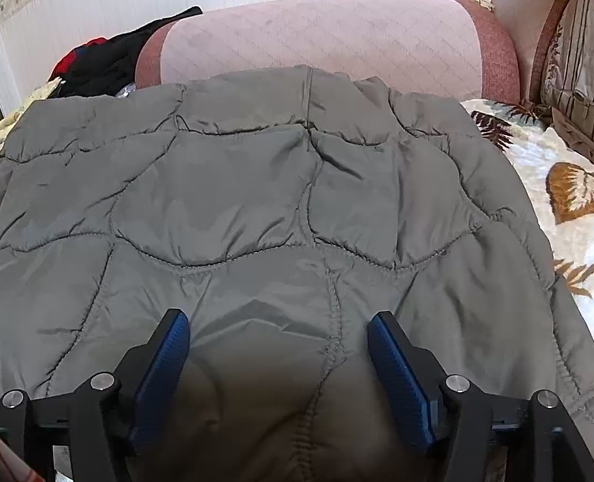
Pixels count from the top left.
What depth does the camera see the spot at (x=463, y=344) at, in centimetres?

10.3 centimetres or so.

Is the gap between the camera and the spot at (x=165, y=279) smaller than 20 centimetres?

yes

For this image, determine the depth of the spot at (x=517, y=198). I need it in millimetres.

150 millimetres, roughly.

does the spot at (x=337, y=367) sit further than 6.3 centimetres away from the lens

yes

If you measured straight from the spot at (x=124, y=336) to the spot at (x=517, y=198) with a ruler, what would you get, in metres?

0.196 metres or so.

